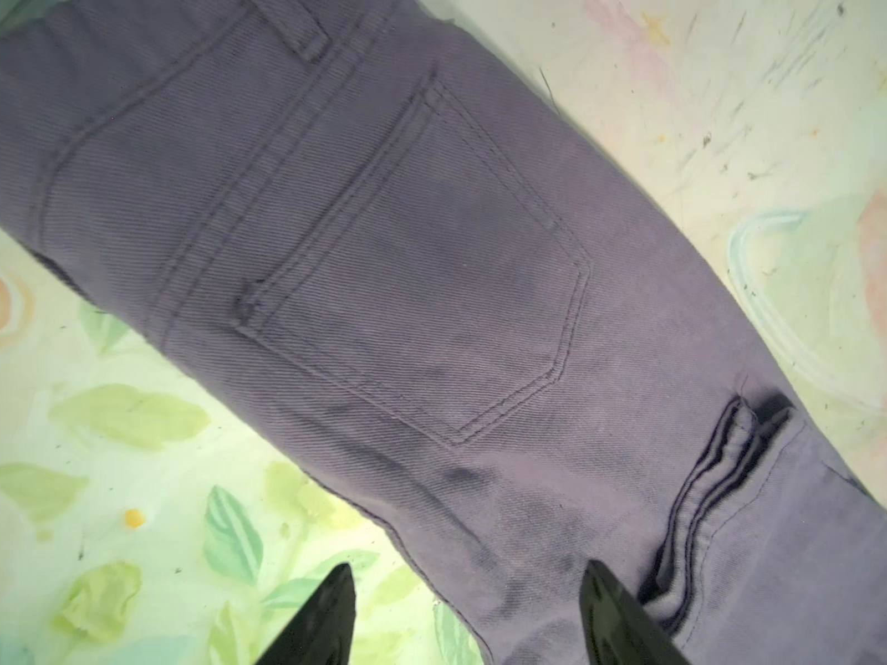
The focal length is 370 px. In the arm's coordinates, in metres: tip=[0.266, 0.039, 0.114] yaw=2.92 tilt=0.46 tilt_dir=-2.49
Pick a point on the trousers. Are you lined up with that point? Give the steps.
Trousers: pixel (408, 259)
Where the gripper would land: (407, 449)
Offset right in the picture ≈ 0.002 m
Offset up in the picture ≈ 0.082 m
Picture right, in the arm's axes = (cos(yaw), sin(yaw)) = (cos(2.92), sin(2.92)) = (-0.976, 0.220)
Picture up, in the arm's axes = (-sin(yaw), cos(yaw)) = (-0.220, -0.976)
Move = offset right × picture right + offset up × picture up = 0.002 × (-0.976, 0.220) + 0.082 × (-0.220, -0.976) = (-0.020, -0.080) m
Target = tip + move = (0.266, 0.039) + (-0.020, -0.080) = (0.246, -0.041) m
Distance to move = √((-0.020)² + (-0.080)²) = 0.082 m
Lined up (within 0.02 m)? 0.082 ≥ 0.02, so no
